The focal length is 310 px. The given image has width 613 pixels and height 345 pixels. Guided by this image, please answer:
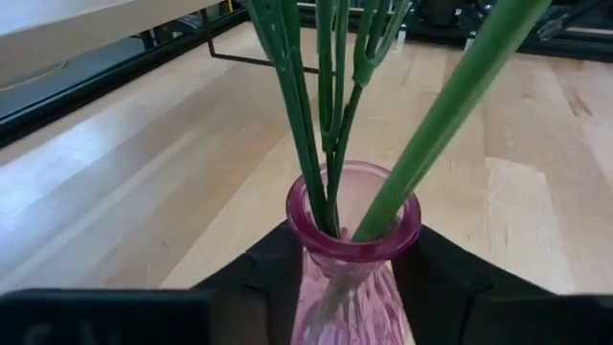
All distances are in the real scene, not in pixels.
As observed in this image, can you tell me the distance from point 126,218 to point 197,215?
2.07 inches

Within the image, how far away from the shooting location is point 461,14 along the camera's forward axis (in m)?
0.508

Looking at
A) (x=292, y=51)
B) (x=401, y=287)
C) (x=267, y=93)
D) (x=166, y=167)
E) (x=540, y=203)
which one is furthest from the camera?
(x=267, y=93)

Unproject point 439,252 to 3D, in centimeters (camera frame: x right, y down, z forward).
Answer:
(3.1, 1.8, 7.4)

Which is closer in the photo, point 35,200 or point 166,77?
point 35,200

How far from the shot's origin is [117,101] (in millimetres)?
373

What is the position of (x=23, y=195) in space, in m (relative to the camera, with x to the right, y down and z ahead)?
(-0.233, 0.016, 0.250)

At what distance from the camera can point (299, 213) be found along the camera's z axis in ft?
0.291

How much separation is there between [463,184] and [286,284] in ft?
0.750

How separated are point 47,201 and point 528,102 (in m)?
0.495

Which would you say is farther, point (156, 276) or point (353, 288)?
point (156, 276)

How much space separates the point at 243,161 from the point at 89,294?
25.1 cm

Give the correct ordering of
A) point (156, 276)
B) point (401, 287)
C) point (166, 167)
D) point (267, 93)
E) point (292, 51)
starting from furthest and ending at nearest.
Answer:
point (267, 93), point (166, 167), point (156, 276), point (401, 287), point (292, 51)

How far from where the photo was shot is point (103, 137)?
31.3cm

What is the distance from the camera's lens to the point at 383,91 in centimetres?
38.7

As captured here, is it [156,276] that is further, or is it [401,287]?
[156,276]

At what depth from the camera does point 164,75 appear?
0.429 metres

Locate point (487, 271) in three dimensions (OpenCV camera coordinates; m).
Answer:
(0.038, 0.020, 0.065)

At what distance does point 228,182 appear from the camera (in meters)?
0.262

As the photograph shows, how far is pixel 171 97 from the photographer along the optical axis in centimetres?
37.9

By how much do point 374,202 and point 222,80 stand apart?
1.262 ft

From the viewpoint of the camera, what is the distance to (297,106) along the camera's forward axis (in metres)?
0.073

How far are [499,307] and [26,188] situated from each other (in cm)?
33.7
